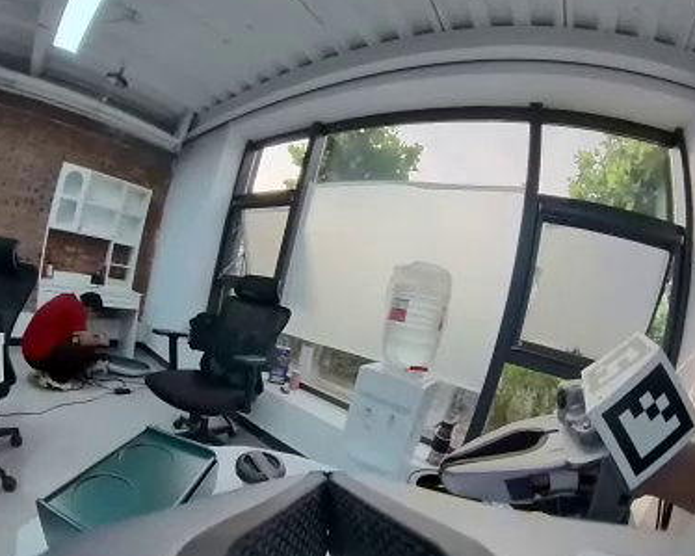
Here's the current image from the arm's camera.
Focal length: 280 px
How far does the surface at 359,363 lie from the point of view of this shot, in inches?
approximately 72.5 in

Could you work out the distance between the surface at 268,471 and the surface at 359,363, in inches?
approximately 59.4 in

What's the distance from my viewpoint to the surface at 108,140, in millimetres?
approximately 2363 mm

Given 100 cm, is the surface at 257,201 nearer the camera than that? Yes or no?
no

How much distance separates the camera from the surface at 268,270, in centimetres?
approximately 243.3 cm

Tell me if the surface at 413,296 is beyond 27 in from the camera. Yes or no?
yes

